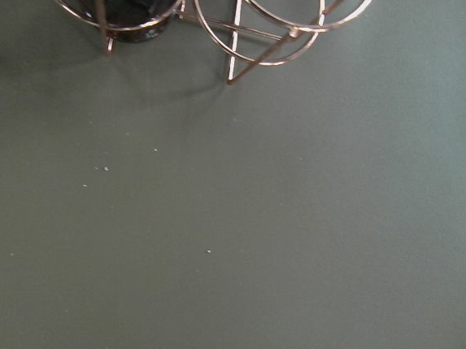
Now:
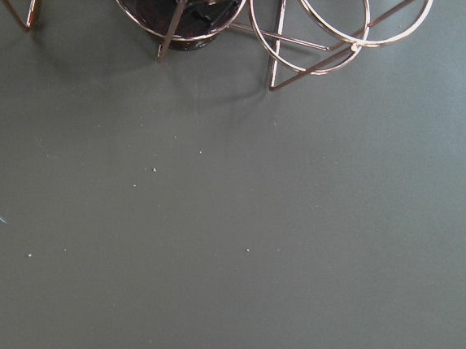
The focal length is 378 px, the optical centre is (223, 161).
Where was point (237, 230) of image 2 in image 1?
[196, 231]
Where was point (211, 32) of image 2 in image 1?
[151, 21]
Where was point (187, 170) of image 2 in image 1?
[140, 169]
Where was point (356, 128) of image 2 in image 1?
[321, 122]
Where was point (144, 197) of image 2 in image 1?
[94, 198]
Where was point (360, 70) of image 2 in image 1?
[325, 62]
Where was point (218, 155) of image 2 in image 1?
[174, 153]
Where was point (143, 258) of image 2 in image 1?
[94, 262]
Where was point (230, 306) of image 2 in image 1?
[189, 311]
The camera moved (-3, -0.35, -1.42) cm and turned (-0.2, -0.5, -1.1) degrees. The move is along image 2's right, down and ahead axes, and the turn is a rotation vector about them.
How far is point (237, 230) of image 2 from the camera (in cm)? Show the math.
Same point in image 1: (196, 231)
Lens distortion: small
Corrected for the turn = (196, 231) rotated by (0.2, 0.5, 1.1) degrees = (198, 229)
Disparity in x = 198 - 237 = -39 px
Pixels from centre = 198 - 223 = -25 px
Depth = (focal length * move right - pixels from centre * move ahead) / disparity = (378 * (-3) - (-25) * (-1.42)) / (-39) = (-1134 - 35.5) / (-39) = -1169.5 / (-39) = 30.0 cm
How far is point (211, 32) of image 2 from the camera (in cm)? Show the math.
Same point in image 1: (151, 21)
Lens distortion: small
Corrected for the turn = (151, 21) rotated by (0.2, 0.5, 1.1) degrees = (157, 18)
Disparity in x = 157 - 211 = -54 px
Pixels from centre = 157 - 223 = -66 px
Depth = (focal length * move right - pixels from centre * move ahead) / disparity = (378 * (-3) - (-66) * (-1.42)) / (-54) = (-1134 - 93.72) / (-54) = -1227.72 / (-54) = 22.7 cm
